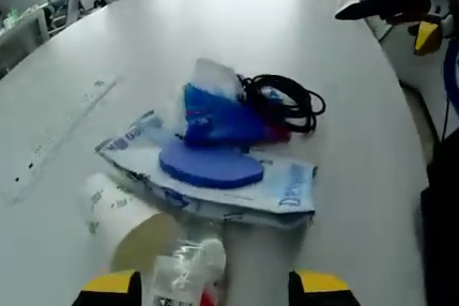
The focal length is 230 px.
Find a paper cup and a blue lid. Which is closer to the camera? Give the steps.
Paper cup: at (131, 231), depth ≈ 16.5 cm
Blue lid: at (220, 168), depth ≈ 22.2 cm
Compare the depths: 16.5 < 22.2
Closer: paper cup
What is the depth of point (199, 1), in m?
0.624
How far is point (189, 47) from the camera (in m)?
0.424
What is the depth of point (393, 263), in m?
0.188
